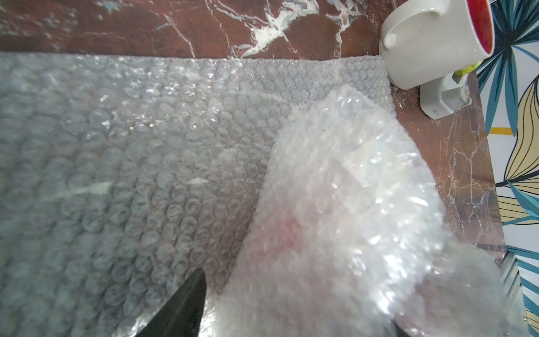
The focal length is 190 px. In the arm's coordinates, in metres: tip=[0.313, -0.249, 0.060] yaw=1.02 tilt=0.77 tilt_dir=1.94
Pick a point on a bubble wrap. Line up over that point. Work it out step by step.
Bubble wrap: pixel (137, 142)
Going straight down, the gripper lands at: (237, 251)
Error right in the image: about -0.062 m
Error up in the image: about 0.066 m
Image right, in the arm's axes = (cos(yaw), sin(yaw)) = (cos(1.02), sin(1.02)) = (0.523, 0.852)
Image up, in the arm's axes = (-sin(yaw), cos(yaw)) = (-0.852, 0.523)
Move = error right * image right + error up * image up = -0.062 * (0.523, 0.852) + 0.066 * (-0.852, 0.523) = (-0.089, -0.018) m
Target = tip + move = (0.313, -0.249) + (-0.089, -0.018) = (0.224, -0.267) m
Length of the move = sqrt((-0.089)^2 + (-0.018)^2) = 0.091 m
Lined up before moving (within 0.02 m)? 0.091 >= 0.02, so no
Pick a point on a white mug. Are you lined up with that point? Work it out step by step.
White mug: pixel (436, 34)
Going straight down, the gripper lands at: (237, 251)
Error right in the image: about 0.184 m
Error up in the image: about 0.184 m
Image right, in the arm's axes = (cos(yaw), sin(yaw)) = (cos(1.02), sin(1.02)) = (0.523, 0.852)
Image up, in the arm's axes = (-sin(yaw), cos(yaw)) = (-0.852, 0.523)
Move = error right * image right + error up * image up = 0.184 * (0.523, 0.852) + 0.184 * (-0.852, 0.523) = (-0.061, 0.253) m
Target = tip + move = (0.313, -0.249) + (-0.061, 0.253) = (0.252, 0.004) m
Length of the move = sqrt((-0.061)^2 + 0.253^2) = 0.260 m
Lined up (within 0.02 m)? 0.260 >= 0.02, so no
